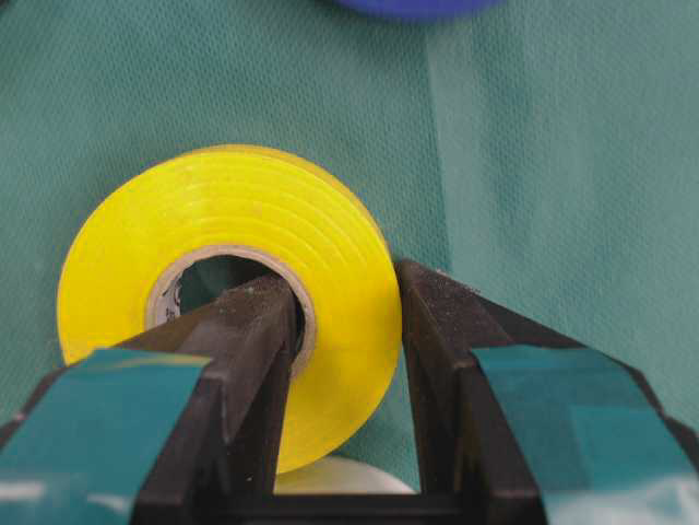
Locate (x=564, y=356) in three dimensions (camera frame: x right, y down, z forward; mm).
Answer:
(32, 14, 104)

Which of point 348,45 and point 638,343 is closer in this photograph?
point 638,343

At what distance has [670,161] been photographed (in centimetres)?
16.4

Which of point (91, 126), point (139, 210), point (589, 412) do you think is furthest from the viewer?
point (91, 126)

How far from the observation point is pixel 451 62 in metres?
0.159

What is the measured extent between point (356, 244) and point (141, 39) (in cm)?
7.0

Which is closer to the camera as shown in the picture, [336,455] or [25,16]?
[25,16]

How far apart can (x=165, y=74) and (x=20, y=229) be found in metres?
0.053

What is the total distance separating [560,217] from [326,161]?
0.058 metres

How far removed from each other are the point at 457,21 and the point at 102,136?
8.7 centimetres

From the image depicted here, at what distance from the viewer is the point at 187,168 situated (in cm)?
13.9

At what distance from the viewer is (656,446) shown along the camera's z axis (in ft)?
0.290

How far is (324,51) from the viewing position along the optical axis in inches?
6.25

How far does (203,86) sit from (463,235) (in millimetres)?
71

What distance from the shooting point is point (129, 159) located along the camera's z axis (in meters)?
0.165

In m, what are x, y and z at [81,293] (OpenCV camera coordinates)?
(-0.057, 0.007, 0.147)

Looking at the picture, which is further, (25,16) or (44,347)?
(25,16)

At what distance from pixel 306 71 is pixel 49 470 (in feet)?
0.349

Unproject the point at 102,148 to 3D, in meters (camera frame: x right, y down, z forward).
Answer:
(-0.059, -0.027, 0.164)

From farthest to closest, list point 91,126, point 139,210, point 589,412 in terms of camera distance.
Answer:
point 91,126 > point 139,210 > point 589,412

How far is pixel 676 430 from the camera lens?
3.54 inches

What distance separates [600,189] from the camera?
0.166 metres

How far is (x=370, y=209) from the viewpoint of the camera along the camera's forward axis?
6.59 inches
